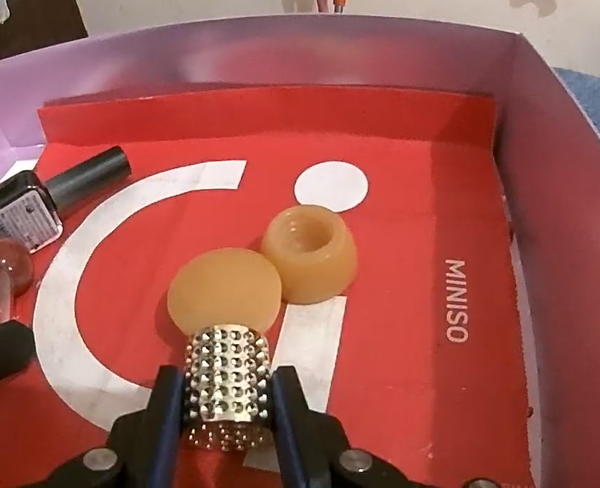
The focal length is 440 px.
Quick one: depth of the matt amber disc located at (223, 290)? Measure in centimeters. 13.9 centimeters
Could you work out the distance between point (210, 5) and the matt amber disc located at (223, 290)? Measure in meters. 1.277 meters
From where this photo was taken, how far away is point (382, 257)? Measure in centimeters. 16.4 centimeters
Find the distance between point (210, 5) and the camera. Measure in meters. 1.154 meters
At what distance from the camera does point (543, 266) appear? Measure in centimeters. 13.9 centimeters
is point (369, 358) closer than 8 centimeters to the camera no
